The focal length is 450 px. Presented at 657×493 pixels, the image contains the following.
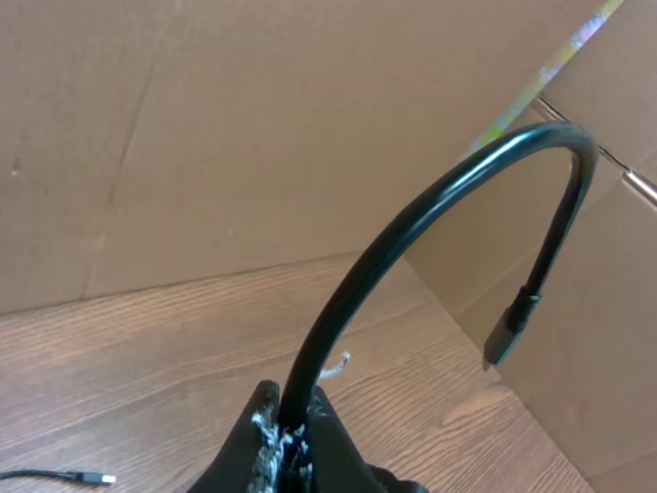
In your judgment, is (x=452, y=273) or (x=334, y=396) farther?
(x=452, y=273)

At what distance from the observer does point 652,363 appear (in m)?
0.793

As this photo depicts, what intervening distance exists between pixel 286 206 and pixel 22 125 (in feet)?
1.298

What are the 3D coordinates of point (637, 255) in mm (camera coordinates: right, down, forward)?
(530, 15, 799)

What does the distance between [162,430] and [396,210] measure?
0.629 metres

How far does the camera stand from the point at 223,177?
0.565m

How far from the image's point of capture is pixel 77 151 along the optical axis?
41.4 centimetres

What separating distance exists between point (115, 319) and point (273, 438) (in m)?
0.597

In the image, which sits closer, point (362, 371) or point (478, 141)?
point (362, 371)

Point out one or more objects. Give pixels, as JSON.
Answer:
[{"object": "hanging plug", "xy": [503, 336]}, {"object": "cable", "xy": [433, 206]}]

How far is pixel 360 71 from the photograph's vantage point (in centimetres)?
56.4

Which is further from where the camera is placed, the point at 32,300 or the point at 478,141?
the point at 478,141

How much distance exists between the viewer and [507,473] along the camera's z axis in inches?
30.84

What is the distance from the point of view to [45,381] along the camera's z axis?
488mm

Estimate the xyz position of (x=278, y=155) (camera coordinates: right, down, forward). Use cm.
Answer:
(-6.8, -12.3, 59.8)

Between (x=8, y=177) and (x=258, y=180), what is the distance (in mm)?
298

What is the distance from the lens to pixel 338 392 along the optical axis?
0.710 meters

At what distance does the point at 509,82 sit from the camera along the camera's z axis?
81.1cm
